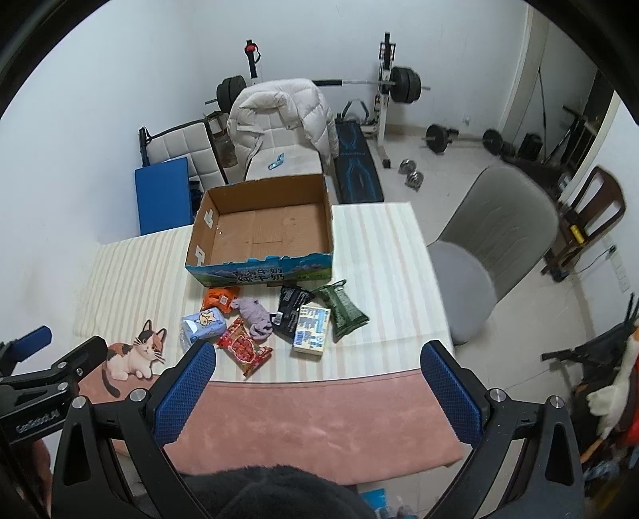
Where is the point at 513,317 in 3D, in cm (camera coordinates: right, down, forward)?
(125.7, 29.3, 118.6)

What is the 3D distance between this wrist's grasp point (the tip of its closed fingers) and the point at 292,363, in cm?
42.1

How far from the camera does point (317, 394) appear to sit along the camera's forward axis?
0.48 metres

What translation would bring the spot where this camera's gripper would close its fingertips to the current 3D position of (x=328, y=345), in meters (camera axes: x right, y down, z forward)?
(0.025, 0.127, 0.399)

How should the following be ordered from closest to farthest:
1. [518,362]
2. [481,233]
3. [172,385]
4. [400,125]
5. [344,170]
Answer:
[172,385] → [481,233] → [518,362] → [344,170] → [400,125]

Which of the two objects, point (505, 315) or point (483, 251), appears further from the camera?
point (505, 315)

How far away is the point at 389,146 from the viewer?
1.99 metres

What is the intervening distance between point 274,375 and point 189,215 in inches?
36.05

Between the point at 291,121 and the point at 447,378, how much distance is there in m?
1.49

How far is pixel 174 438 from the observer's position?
0.07 metres

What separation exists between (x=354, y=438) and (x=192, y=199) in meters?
1.26

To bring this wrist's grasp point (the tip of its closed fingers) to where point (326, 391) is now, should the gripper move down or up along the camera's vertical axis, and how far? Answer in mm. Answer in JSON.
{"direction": "down", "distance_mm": 218}

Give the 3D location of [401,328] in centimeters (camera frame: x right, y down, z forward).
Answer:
(19.5, 13.0, 53.5)

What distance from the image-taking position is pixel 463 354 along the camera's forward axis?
112.3 cm

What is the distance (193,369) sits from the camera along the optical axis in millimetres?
94

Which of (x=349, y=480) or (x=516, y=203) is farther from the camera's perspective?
(x=516, y=203)

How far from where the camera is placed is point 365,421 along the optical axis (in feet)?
1.45

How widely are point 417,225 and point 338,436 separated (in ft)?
1.94

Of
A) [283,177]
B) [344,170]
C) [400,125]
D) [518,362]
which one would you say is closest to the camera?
[283,177]

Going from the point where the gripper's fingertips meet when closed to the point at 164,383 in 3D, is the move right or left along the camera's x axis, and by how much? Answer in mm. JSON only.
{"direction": "left", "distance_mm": 62}

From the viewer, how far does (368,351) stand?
51.7 centimetres

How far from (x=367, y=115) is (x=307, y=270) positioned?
1.99 meters

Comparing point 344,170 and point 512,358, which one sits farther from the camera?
point 344,170

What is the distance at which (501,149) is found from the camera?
184.8cm

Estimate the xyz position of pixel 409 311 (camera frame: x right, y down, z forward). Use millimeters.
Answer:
(220, 95, 553)

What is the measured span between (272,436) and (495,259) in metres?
0.99

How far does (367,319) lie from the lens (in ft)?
1.76
